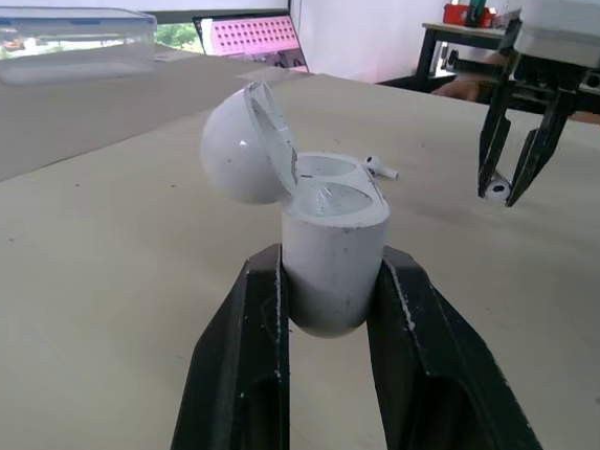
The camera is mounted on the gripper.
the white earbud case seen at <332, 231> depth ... 7cm
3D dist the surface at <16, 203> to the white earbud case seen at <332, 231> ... 24cm
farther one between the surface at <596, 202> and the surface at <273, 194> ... the surface at <596, 202>
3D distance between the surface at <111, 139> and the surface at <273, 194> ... 32cm
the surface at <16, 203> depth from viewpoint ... 24cm
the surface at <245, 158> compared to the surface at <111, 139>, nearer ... the surface at <245, 158>
